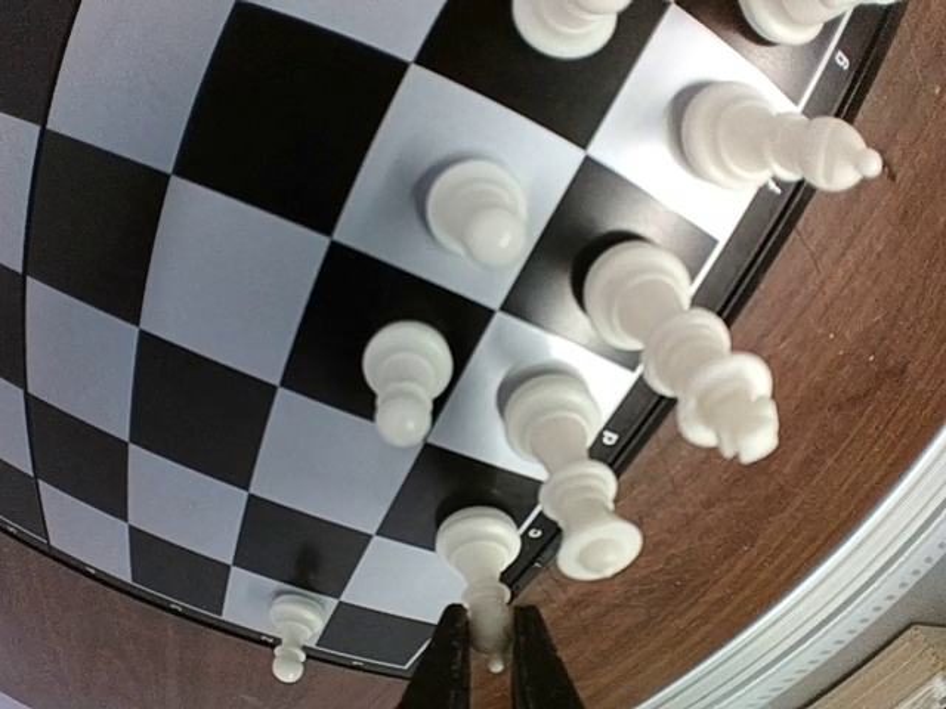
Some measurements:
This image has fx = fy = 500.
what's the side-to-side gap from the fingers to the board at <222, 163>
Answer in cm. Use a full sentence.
Lining my fingers up with the board at <222, 163> takes a sideways move of 4.5 cm left.
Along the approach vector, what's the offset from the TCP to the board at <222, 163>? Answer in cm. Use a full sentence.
The along-axis distance from the fingertips to the board at <222, 163> works out to 1.4 cm.
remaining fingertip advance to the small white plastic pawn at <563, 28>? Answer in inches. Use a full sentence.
Along the tool axis, the small white plastic pawn at <563, 28> sits beyond the tool tip by 0.5 in.
